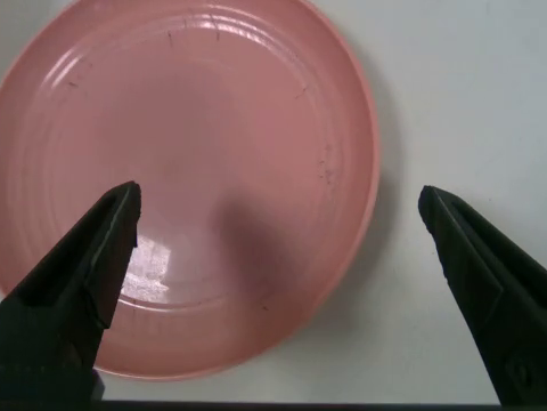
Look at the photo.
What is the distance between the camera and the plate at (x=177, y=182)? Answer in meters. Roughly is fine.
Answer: 0.18
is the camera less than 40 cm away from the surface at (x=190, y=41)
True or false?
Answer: True
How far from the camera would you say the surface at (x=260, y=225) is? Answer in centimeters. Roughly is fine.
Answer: 18
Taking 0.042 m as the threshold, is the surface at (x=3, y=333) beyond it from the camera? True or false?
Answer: True
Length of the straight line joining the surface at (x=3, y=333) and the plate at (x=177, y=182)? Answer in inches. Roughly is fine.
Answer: 5
